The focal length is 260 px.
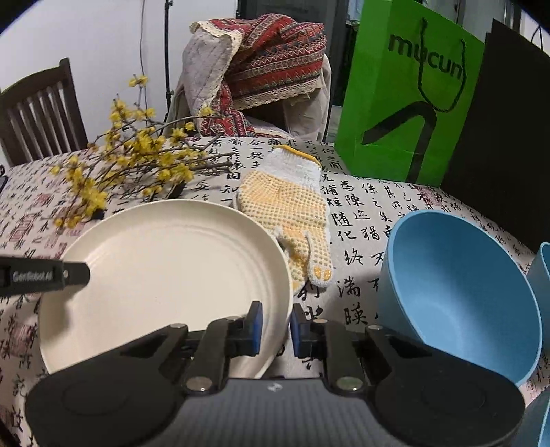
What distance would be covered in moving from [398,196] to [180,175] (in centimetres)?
28.7

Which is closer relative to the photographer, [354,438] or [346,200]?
[354,438]

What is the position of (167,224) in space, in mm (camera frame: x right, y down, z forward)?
(-96, -21, 213)

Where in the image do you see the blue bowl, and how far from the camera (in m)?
(457, 292), 0.192 m

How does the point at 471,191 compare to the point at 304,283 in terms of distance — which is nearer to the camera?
the point at 304,283

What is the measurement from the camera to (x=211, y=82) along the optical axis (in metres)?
0.579

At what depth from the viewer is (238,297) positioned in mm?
176

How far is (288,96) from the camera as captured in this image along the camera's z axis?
2.472ft

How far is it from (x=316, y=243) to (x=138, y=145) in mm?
226

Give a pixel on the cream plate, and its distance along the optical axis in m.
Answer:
[165,272], 0.187 m

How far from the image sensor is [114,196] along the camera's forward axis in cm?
27.5

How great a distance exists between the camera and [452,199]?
352 millimetres

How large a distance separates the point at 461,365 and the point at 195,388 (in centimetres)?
7.1

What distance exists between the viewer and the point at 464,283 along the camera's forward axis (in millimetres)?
189

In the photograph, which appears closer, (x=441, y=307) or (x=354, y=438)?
(x=354, y=438)

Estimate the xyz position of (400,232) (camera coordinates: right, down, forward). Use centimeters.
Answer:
(8.7, -1.1, 16.4)

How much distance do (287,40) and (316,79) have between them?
177 millimetres

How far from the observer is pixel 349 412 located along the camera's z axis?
44mm

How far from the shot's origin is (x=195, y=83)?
23.80 inches
